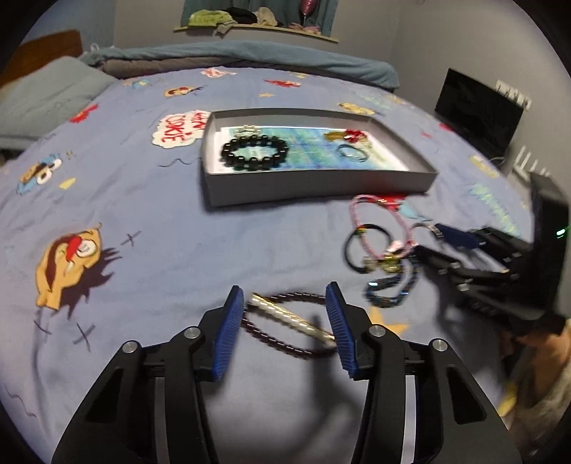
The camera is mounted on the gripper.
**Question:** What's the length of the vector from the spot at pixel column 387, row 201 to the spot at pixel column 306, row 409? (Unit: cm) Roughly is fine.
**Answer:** about 22 cm

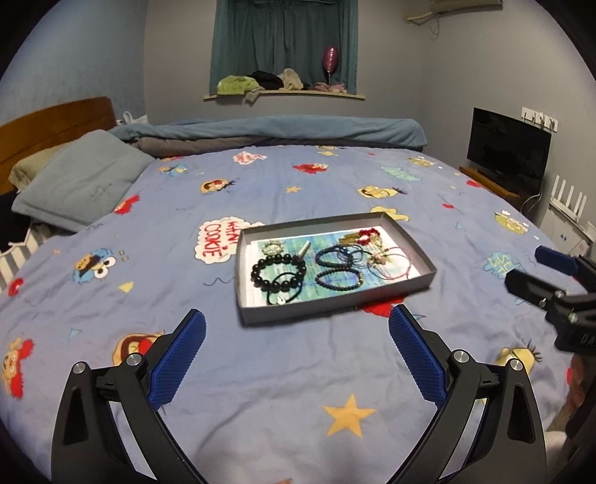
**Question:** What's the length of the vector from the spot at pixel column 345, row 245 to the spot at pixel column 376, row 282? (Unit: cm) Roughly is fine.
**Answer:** about 10 cm

